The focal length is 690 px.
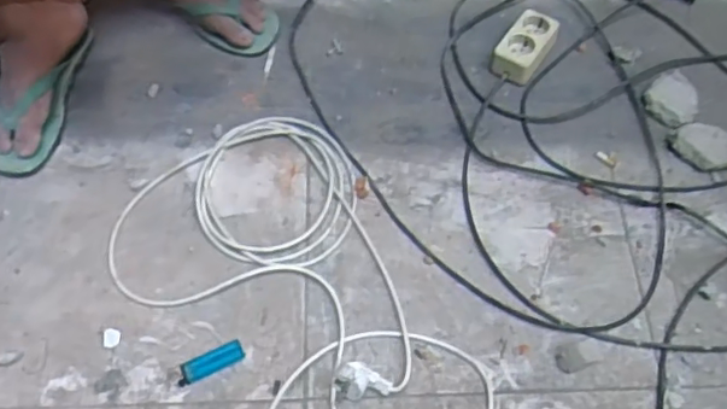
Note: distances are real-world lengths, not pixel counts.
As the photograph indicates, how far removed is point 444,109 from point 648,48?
31.6 cm

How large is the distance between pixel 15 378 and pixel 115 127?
34.6cm

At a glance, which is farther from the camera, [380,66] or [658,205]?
[380,66]

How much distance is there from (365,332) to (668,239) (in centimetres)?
39.6

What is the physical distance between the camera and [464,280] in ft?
2.713

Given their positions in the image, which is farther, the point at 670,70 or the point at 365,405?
the point at 670,70

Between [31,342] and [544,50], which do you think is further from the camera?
[544,50]

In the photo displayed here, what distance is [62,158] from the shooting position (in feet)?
2.981

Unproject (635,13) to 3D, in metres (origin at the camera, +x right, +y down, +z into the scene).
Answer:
(0.408, -0.285, 1.020)

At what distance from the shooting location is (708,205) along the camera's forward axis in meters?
0.881

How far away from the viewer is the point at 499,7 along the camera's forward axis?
104.9cm

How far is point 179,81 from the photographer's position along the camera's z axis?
38.25 inches

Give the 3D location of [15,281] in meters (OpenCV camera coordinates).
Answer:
(-0.408, 0.090, 0.816)

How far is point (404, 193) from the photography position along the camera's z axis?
2.909ft

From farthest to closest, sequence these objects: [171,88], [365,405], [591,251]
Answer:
[171,88] > [591,251] > [365,405]

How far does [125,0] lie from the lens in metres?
1.010

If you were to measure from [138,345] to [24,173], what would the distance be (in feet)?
0.939

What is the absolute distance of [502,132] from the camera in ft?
3.071

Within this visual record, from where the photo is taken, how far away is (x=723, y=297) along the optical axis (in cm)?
80.5

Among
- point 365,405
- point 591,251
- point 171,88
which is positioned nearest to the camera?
point 365,405

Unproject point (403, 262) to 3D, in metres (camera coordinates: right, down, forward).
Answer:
(0.048, 0.070, 0.834)

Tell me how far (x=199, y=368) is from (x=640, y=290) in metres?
0.523

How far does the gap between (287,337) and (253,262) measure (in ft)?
0.343
